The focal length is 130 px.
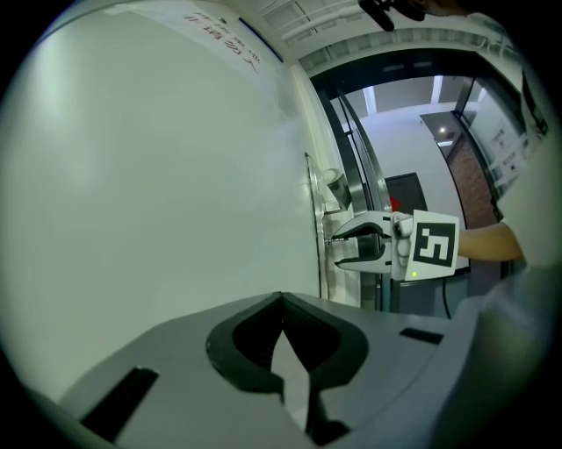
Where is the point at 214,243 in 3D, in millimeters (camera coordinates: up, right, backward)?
(-13, -44, -85)

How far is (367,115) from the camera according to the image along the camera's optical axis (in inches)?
108.57

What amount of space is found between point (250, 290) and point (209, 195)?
82mm

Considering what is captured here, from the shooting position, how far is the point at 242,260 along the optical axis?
0.338 feet

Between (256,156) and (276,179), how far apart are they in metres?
0.038

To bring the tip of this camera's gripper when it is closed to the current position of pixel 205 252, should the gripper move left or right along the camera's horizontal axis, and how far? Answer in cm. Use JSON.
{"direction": "left", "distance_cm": 5.6}

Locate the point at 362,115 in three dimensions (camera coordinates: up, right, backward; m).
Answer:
(3.194, 2.401, -2.808)

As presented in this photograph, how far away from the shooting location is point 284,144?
0.200m

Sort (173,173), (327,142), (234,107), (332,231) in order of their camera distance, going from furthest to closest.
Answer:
(327,142) > (332,231) > (234,107) > (173,173)

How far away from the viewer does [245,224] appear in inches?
4.41

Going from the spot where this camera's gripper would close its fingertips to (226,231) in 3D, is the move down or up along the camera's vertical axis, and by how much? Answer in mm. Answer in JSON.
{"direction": "up", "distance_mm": 49}

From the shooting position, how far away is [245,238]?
0.110 meters

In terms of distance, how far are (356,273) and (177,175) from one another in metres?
0.399

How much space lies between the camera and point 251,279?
10.6 cm

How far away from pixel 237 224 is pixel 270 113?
201 mm

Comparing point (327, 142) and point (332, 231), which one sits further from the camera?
point (327, 142)

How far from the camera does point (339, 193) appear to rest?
0.176 meters

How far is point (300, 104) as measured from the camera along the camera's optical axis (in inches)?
14.04

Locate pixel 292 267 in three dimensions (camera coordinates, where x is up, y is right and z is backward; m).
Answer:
(-0.055, 0.017, -0.163)

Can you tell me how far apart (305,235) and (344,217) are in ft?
0.574

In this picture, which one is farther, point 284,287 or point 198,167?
point 284,287

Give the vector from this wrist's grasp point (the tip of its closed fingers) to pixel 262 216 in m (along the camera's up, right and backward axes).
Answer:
(0.062, -0.025, -0.023)

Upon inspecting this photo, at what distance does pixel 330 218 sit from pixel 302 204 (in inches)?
4.78

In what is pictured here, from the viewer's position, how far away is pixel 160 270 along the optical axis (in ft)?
0.179

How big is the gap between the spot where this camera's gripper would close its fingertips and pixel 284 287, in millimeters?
36

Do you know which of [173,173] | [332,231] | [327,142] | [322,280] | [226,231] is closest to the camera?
[173,173]

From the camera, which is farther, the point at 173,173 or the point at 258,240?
the point at 258,240
